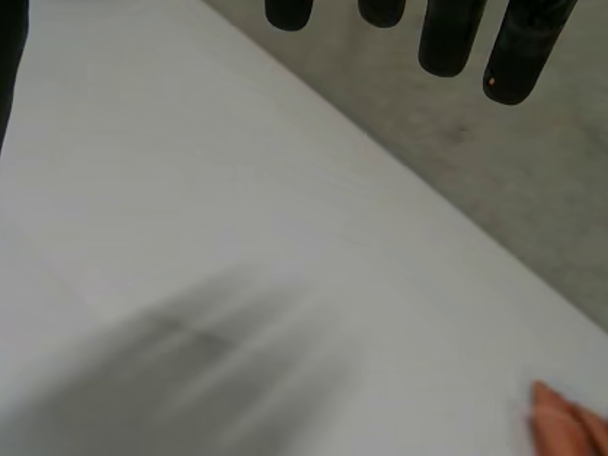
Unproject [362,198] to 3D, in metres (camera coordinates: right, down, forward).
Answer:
(0.054, -0.027, 0.541)

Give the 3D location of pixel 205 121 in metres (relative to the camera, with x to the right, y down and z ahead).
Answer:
(-0.082, -0.088, 0.471)

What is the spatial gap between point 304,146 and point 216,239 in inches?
9.22

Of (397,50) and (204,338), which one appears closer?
(204,338)

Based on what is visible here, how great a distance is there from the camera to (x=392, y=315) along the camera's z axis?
39.7cm

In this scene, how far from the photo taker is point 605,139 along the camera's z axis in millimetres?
633

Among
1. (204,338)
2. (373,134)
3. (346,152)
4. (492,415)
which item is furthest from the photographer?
(373,134)

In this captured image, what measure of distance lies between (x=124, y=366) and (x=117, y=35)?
0.371 metres

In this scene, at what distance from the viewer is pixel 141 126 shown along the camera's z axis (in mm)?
401

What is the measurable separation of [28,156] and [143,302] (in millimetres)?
110

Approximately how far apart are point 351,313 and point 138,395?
17.1 cm

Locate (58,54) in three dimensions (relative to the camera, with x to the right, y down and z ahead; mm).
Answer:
(-182, -128, 414)

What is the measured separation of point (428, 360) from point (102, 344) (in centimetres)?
22.1

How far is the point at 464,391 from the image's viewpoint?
14.76 inches

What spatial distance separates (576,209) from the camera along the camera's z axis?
2.162 ft

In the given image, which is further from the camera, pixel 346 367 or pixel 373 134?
pixel 373 134

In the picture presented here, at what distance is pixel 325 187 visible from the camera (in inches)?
19.93

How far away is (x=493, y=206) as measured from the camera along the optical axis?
69.6 cm

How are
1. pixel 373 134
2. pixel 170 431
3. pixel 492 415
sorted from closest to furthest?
pixel 170 431 < pixel 492 415 < pixel 373 134

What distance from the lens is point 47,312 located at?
0.764 feet

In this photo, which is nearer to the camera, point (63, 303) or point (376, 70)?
point (63, 303)

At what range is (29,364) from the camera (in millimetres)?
209

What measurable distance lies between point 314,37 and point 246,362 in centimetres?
56.6
